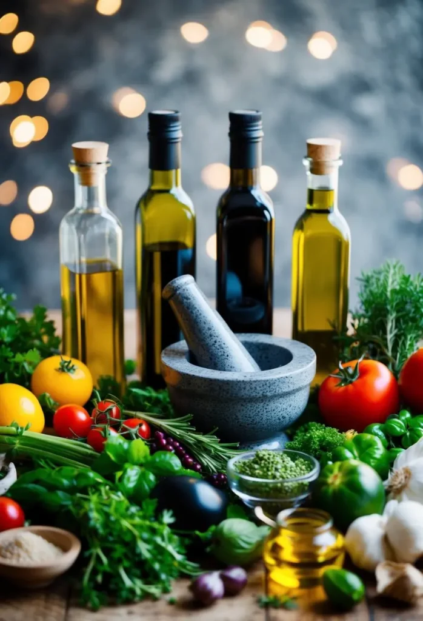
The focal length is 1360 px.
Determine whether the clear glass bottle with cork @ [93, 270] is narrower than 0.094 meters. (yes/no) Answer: yes
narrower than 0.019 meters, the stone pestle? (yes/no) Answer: no
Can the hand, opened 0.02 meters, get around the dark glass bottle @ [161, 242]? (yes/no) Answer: no
